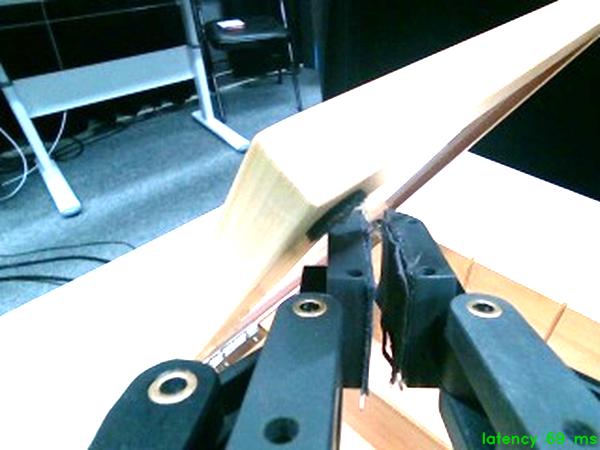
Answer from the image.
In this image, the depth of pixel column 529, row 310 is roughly 28.5 cm.
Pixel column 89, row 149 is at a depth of 196.6 cm.
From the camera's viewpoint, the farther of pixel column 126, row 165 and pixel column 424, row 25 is pixel column 126, row 165.
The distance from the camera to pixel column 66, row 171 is 182.2 cm.
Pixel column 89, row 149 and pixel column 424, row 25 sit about 158.8 cm from each other.
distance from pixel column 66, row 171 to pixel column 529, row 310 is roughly 194.5 cm
